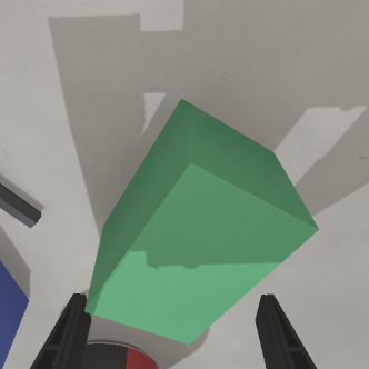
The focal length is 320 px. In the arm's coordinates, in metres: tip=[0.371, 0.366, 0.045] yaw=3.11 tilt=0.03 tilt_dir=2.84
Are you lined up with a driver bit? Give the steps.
Driver bit: pixel (2, 197)
Where the gripper would land: (171, 251)
Gap right in the image ~ -0.067 m
Gap up in the image ~ 0.039 m
Image right, in the arm's axes = (cos(yaw), sin(yaw)) = (cos(3.11), sin(3.11)) = (-1.000, 0.032)
Image up, in the arm's axes = (-sin(yaw), cos(yaw)) = (-0.032, -1.000)
Move = gap right * image right + gap up * image up = -0.067 * (-1.000, 0.032) + 0.039 * (-0.032, -1.000) = (0.066, -0.041) m
New position = tip + move = (0.371, 0.366) + (0.066, -0.041) = (0.437, 0.325) m
Distance to move = sqrt(0.066**2 + (-0.041)**2) = 0.078 m
Lined up (within 0.02 m)? 0.078 >= 0.02, so no
